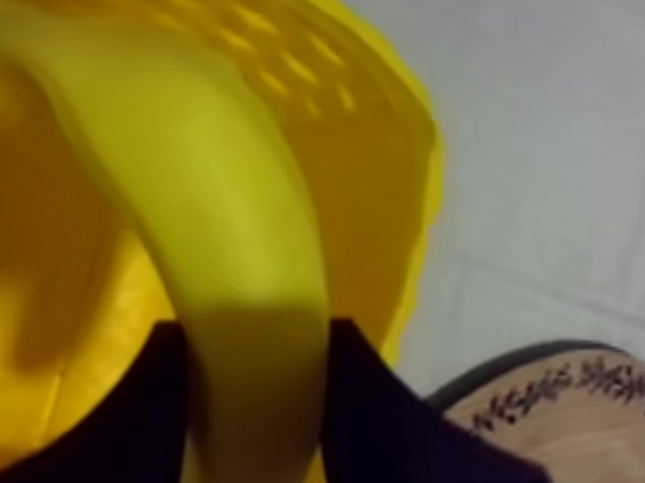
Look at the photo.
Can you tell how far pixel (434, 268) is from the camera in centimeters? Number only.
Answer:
32.3
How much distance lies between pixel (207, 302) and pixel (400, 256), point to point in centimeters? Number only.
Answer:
9.4
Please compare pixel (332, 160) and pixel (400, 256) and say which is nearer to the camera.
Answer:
pixel (400, 256)
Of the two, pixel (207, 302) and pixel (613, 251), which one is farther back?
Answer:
pixel (613, 251)
